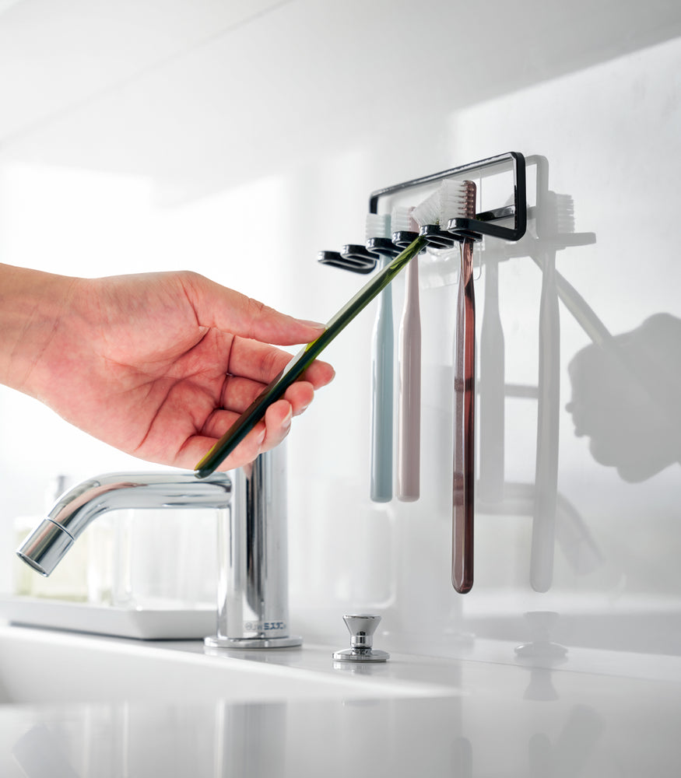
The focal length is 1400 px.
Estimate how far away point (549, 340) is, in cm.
70.0
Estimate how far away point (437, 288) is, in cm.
76.5
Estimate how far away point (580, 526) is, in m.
0.684
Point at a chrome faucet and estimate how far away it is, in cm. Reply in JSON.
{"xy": [236, 537], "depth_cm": 78.1}
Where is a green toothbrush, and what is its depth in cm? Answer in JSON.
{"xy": [303, 360], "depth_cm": 58.9}
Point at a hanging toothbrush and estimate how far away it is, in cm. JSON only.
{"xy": [465, 365], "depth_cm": 68.9}
